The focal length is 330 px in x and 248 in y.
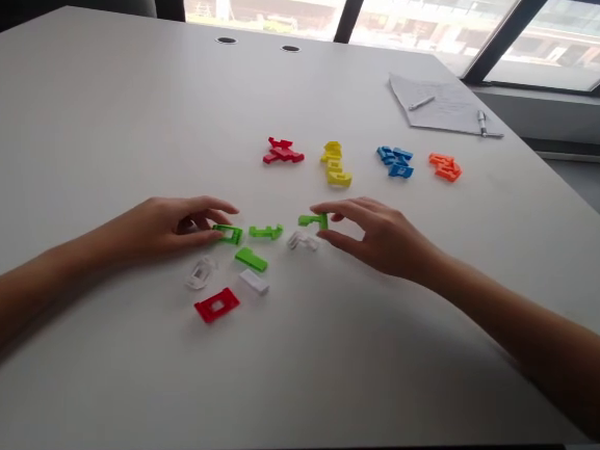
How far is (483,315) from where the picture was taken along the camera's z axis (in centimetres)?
34.9

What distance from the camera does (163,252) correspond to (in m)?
0.342

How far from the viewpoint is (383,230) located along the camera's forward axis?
343mm

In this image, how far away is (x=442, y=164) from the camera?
1.865 feet

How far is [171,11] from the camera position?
1.228 meters

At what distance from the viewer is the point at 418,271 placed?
34.3cm

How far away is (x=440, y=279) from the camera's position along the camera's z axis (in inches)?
13.43
